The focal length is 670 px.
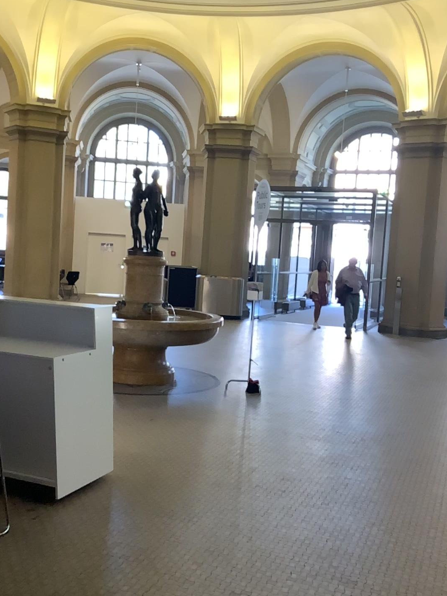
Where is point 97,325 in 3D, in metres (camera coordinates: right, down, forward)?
(-0.89, 0.20, 4.76)

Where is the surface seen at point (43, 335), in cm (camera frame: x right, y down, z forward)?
(-127, 26, 474)

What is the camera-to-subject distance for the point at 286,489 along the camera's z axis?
14.8 ft

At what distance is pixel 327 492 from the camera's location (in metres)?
4.51

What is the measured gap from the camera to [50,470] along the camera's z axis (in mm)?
4126

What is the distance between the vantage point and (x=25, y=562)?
331 centimetres

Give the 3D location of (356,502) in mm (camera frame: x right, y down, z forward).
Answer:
(855, 1317, 4387)

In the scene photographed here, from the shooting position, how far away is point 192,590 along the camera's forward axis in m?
3.13

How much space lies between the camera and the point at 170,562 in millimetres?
3395

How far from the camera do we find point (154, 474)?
183 inches

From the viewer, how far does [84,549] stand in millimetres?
3479

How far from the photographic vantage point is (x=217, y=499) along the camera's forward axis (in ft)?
14.0
